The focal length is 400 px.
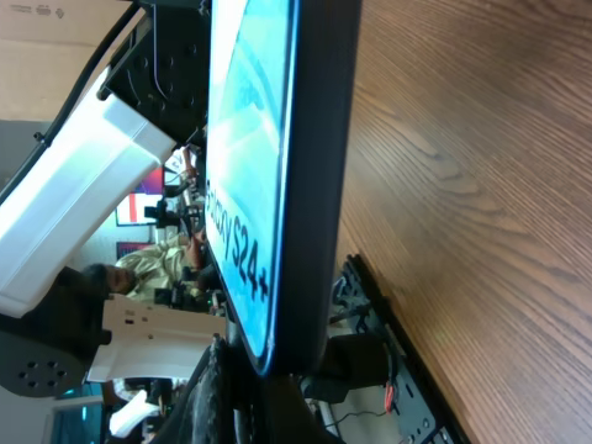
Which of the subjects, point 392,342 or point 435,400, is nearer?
point 435,400

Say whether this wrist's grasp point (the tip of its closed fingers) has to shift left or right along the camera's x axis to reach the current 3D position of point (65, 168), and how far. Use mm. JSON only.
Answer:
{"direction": "left", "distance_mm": 141}

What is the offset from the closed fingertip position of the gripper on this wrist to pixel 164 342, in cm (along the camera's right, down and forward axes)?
(-11.2, 7.7, 26.7)

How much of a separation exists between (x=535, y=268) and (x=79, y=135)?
1.177 feet

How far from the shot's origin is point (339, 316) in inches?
20.02

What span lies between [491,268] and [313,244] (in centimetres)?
38.3

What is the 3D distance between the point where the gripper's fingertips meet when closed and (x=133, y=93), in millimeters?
198

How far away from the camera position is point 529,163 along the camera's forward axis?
347 millimetres

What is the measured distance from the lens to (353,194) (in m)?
0.617

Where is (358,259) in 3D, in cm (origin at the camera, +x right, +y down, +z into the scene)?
(8.9, 5.5, 59.7)

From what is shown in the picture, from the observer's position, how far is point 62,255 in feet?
0.912

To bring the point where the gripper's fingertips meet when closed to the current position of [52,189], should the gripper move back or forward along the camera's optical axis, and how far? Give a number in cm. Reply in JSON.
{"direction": "forward", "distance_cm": 15.7}

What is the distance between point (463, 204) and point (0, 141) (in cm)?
522.2

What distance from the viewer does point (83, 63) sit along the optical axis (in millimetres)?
712

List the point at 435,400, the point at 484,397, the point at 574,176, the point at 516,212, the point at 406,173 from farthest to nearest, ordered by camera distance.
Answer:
the point at 406,173 > the point at 435,400 > the point at 484,397 > the point at 516,212 > the point at 574,176

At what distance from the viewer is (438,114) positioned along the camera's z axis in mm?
445

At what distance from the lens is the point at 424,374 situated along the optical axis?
0.472 metres

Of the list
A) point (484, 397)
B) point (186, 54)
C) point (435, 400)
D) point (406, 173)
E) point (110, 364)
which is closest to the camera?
point (186, 54)

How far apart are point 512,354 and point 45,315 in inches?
15.55

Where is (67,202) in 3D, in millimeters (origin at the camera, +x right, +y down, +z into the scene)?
(-157, -13, 258)

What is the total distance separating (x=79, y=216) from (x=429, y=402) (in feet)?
1.304

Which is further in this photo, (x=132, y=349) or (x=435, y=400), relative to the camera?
(x=435, y=400)

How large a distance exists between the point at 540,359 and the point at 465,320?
0.263ft

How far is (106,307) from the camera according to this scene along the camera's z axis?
0.350 metres

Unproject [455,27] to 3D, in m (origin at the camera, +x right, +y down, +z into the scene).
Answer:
(0.159, -0.195, 0.418)

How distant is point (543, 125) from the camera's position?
1.100 feet

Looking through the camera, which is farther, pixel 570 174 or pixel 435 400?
pixel 435 400
